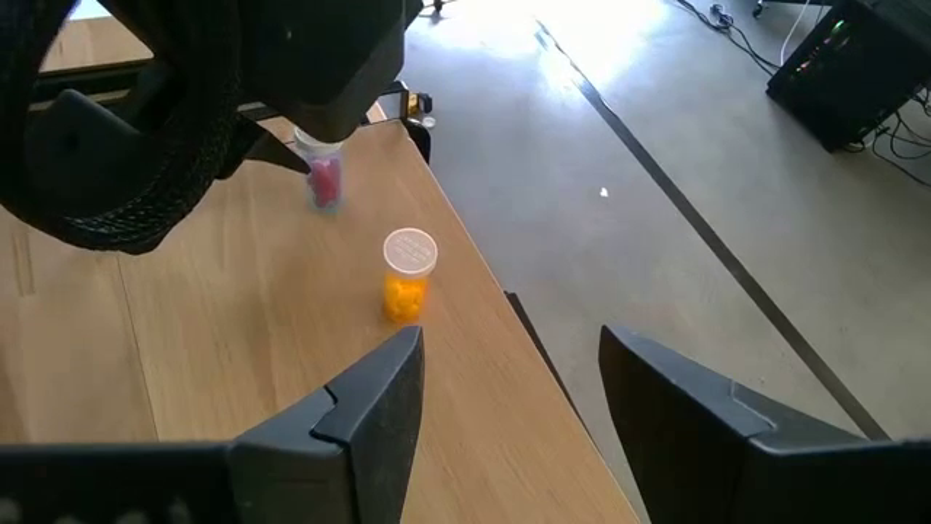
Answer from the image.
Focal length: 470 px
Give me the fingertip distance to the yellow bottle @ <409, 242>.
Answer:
131 mm
